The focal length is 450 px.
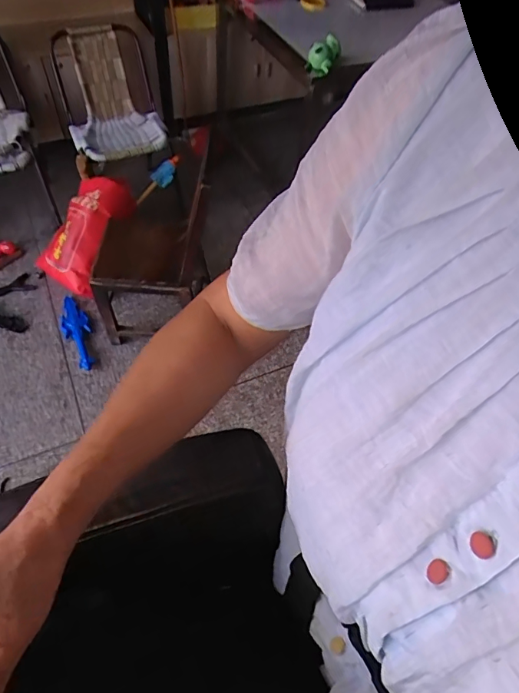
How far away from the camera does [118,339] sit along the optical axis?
156.0 cm

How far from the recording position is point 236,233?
2041mm

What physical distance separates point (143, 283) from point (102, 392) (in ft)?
1.311

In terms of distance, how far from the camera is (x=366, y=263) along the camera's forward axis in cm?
23.6

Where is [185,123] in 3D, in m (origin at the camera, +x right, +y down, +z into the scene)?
(-0.353, -1.063, 2.162)

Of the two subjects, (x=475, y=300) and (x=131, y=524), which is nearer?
(x=475, y=300)

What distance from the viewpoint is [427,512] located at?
0.207m

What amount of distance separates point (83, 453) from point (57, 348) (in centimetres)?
139.2

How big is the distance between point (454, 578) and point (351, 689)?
0.179 m

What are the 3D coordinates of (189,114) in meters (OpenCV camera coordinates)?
(-0.337, -1.109, 2.174)

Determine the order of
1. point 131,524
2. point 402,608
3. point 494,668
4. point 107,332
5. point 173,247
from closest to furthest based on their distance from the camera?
point 494,668 → point 402,608 → point 131,524 → point 173,247 → point 107,332

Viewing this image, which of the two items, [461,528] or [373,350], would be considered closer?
[461,528]

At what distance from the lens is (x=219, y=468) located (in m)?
0.414

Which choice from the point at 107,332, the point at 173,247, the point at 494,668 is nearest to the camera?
the point at 494,668

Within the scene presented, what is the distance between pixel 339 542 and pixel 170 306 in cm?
151.4

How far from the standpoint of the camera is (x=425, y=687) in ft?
0.672

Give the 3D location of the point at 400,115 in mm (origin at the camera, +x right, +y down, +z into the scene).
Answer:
(70, -114, 225)

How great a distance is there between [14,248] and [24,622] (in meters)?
1.881

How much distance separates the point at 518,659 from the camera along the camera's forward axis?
0.179 metres

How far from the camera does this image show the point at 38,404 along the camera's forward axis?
1430mm

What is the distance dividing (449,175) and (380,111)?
0.195 feet

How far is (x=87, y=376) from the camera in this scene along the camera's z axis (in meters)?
1.477

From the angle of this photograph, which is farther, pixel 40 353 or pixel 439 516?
pixel 40 353
